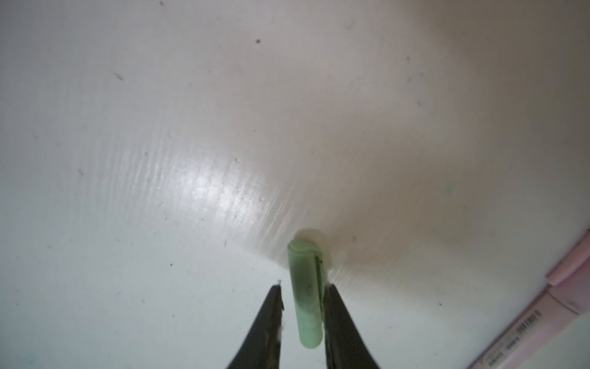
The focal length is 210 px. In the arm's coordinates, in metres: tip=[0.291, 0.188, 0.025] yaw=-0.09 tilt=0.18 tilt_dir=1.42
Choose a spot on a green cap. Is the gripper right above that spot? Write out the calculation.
Green cap: at (307, 307)
Where the gripper would land: (300, 282)
Gap right in the image ~ 0.004 m
Gap up in the image ~ -0.015 m
Image right, in the arm's axes = (cos(yaw), sin(yaw)) = (cos(-0.09), sin(-0.09)) = (0.996, -0.090)
Image up, in the arm's axes = (-sin(yaw), cos(yaw)) = (0.090, 0.996)
Move = gap right * image right + gap up * image up = 0.004 * (0.996, -0.090) + (-0.015) * (0.090, 0.996) = (0.003, -0.015) m
Goal = tip + move = (0.291, 0.188) + (0.003, -0.015) = (0.294, 0.173) m
Length of the move = sqrt(0.003**2 + (-0.015)**2) = 0.015 m
Lined up (within 0.02 m)? 0.015 < 0.02, so yes
